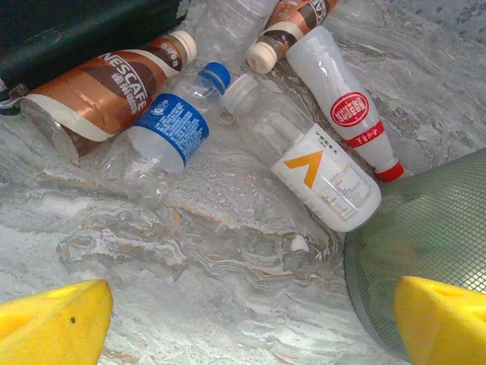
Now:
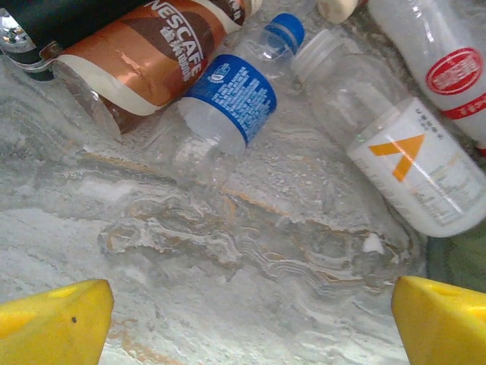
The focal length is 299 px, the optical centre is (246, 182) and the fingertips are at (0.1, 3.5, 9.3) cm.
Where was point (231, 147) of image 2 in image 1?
[172, 164]
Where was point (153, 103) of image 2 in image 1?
[106, 131]
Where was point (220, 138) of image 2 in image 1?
[161, 157]
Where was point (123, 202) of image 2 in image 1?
[80, 216]
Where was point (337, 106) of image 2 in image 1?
[260, 132]
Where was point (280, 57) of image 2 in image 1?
[209, 95]
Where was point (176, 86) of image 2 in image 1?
[125, 118]
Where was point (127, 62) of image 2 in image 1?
[85, 100]
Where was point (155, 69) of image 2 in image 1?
[107, 105]
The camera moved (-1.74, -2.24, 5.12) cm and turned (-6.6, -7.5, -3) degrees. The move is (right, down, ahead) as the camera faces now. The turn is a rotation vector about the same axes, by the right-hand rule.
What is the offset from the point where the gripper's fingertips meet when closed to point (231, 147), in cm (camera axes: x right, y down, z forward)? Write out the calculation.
Match in image 1: (172, 164)
Lens distortion: small
Without the rotation = (172, 164) rotated by (6.6, 7.5, 3) degrees = (214, 127)
Disparity in y = 127 - 147 = -20 px
Pixels from centre = 127 - 182 = -55 px
Depth = (focal length * move down - pixels from centre * move ahead) / disparity = (299 * (-2.24) - (-55) * 5.12) / (-20) = (-669.76 - (-281.6)) / (-20) = -388.16 / (-20) = 19.4 cm
Right of the camera = (x - centre x) * depth / focal length = (231 - 246) * 19.4 / 299 = -1.0 cm
Down from the camera = (y - centre y) * depth / focal length = (147 - 182) * 19.4 / 299 = -2.3 cm
From the fingertips = (right, down, depth) - fingertips = (-1.0, -2.3, 19.4) - (0.1, 3.5, 9.3) = (-1.1, -5.8, 10.1) cm
Between the fingers? no
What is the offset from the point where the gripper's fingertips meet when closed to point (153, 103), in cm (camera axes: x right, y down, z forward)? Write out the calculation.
Match in image 1: (106, 131)
Lens distortion: small
Without the rotation = (106, 131) rotated by (6.6, 7.5, 3) degrees = (152, 92)
Disparity in y = 92 - 103 = -11 px
Pixels from centre = 92 - 182 = -90 px
Depth = (focal length * move down - pixels from centre * move ahead) / disparity = (299 * (-2.24) - (-90) * 5.12) / (-11) = (-669.76 - (-460.8)) / (-11) = -208.96 / (-11) = 19.0 cm
Right of the camera = (x - centre x) * depth / focal length = (153 - 246) * 19.0 / 299 = -5.9 cm
Down from the camera = (y - centre y) * depth / focal length = (103 - 182) * 19.0 / 299 = -5.0 cm
From the fingertips = (right, down, depth) - fingertips = (-5.9, -5.0, 19.0) - (0.1, 3.5, 9.3) = (-6.0, -8.5, 9.7) cm
Between the fingers? no
